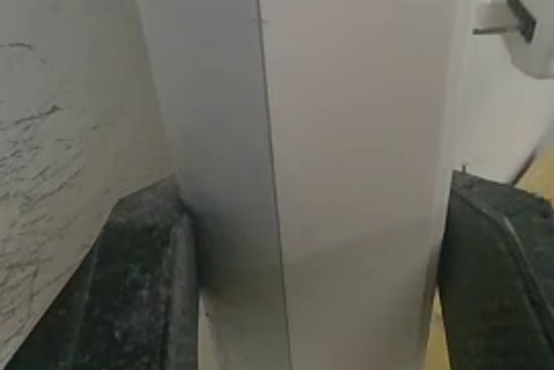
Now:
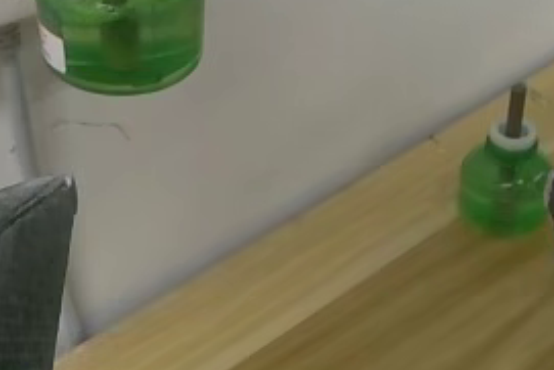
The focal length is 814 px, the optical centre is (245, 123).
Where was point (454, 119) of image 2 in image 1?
hidden
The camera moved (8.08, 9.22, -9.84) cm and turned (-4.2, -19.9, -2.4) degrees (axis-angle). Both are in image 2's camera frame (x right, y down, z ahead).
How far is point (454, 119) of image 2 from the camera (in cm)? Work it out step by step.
Same point in image 1: hidden, so can't triangulate
Depth by eye ≈ 45.4 cm
